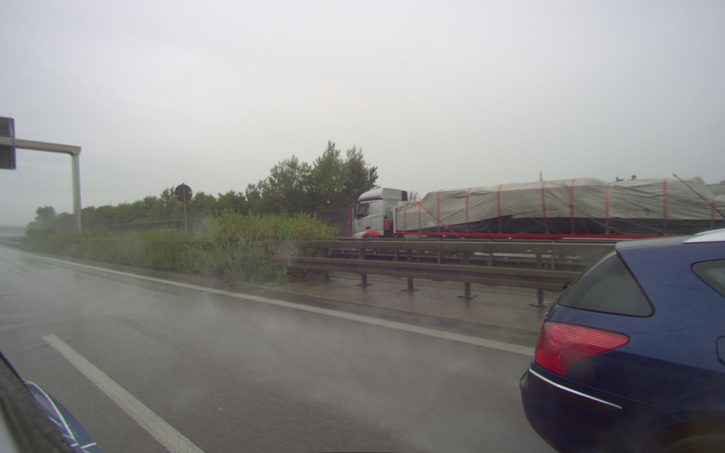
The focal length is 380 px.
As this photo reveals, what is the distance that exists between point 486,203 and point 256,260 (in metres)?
9.80

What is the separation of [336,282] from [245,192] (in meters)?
47.8

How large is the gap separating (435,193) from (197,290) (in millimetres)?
12396

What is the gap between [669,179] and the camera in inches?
473

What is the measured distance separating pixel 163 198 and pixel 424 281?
80603 mm

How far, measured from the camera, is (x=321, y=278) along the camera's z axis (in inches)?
447

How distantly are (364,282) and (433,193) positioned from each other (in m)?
11.5

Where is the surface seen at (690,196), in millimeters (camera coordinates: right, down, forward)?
(10215, -873, 11540)

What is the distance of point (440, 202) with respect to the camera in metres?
17.4

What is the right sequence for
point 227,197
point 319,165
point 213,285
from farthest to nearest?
point 227,197 → point 319,165 → point 213,285

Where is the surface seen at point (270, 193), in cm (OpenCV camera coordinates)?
(-1183, -429, 5155)

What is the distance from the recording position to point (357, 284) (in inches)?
389

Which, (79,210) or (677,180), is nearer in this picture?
(677,180)

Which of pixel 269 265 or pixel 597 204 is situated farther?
pixel 597 204

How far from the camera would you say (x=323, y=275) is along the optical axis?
946 centimetres

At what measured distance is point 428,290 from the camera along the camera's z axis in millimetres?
8685

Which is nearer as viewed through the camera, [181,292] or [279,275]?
[279,275]

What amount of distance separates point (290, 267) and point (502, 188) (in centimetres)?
984

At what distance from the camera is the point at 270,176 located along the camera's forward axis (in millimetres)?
52670

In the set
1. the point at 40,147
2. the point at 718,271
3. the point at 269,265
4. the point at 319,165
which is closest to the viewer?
the point at 718,271

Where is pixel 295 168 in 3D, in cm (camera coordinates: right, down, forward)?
(-724, -655, 4469)

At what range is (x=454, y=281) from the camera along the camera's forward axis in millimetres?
7110

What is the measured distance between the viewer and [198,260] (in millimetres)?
12508
